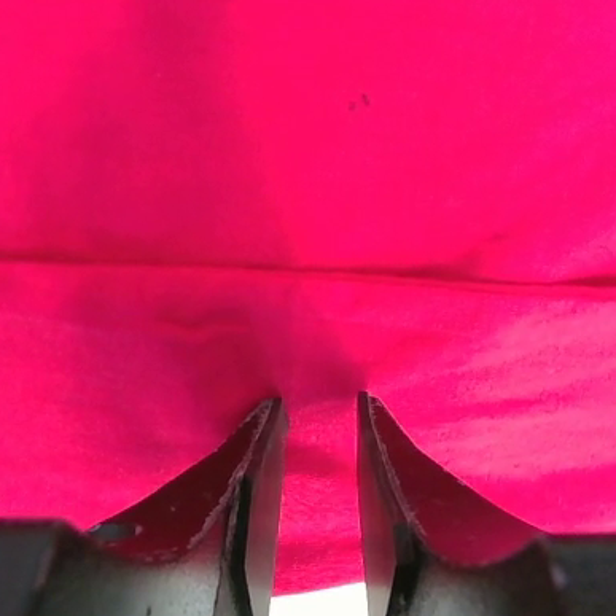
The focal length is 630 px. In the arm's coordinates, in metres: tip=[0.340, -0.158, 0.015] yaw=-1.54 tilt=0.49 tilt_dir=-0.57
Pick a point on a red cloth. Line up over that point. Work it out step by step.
Red cloth: pixel (128, 194)
Spot straight below the gripper: (308, 402)
Offset right in the image ≈ -0.035 m
Offset up in the image ≈ 0.055 m
Image right, in the arm's axes = (cos(yaw), sin(yaw)) = (cos(-1.54), sin(-1.54)) = (0.031, -1.000)
Image up, in the arm's axes = (-sin(yaw), cos(yaw)) = (1.000, 0.031)
Move = offset right · image right + offset up · image up = -0.035 · (0.031, -1.000) + 0.055 · (1.000, 0.031) = (0.054, 0.037) m
New position = tip + move = (0.340, -0.158) + (0.054, 0.037) = (0.394, -0.121) m
Distance to move = √(0.054² + 0.037²) = 0.065 m
Lined up before the move (within 0.02 m)? 0.065 ≥ 0.02, so no
